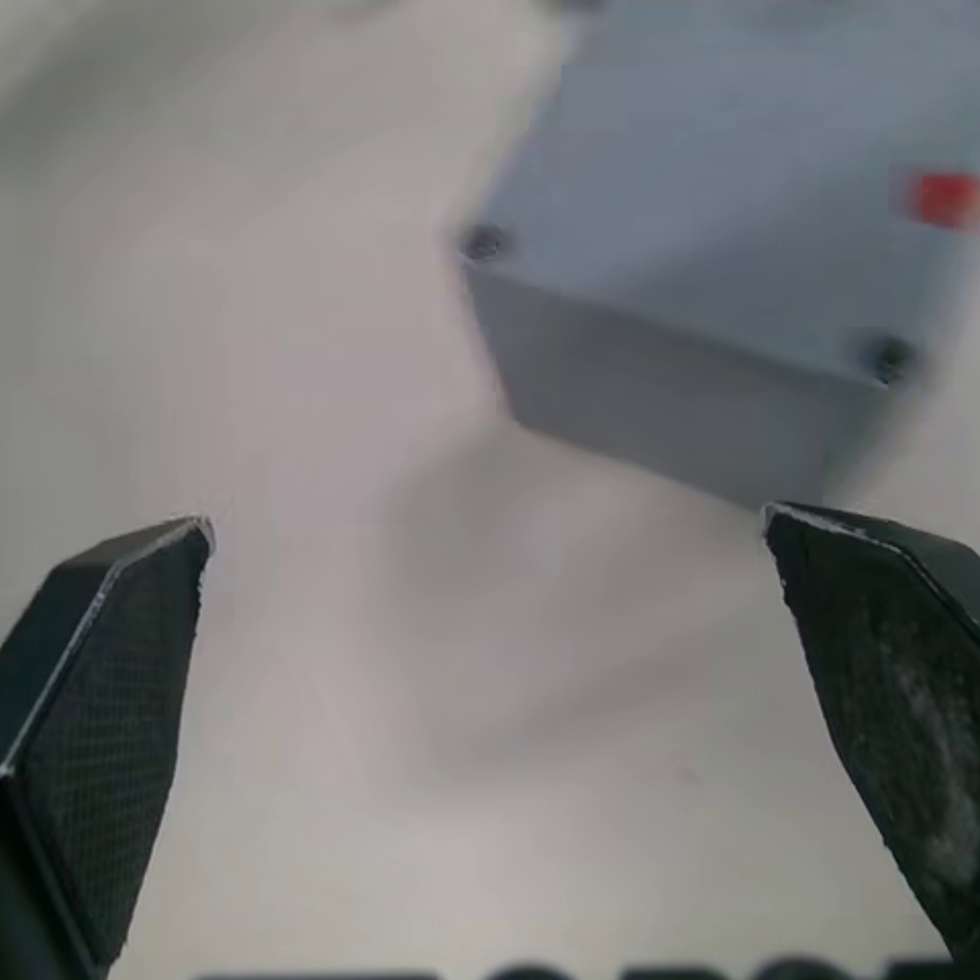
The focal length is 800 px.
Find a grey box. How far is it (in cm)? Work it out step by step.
Location: (713, 284)
Endpoints: (534, 126), (965, 279)
Size in the image = √((965 − 534)² + (279 − 126)²) = 457 px
Actual size ≈ 7.4 cm
Distance = focal length × actual size ÷ size in the image = 800 × 7.4 ÷ 457 = 13.0 cm
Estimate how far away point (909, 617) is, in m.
0.073
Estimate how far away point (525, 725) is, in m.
0.161
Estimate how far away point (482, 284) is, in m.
0.138
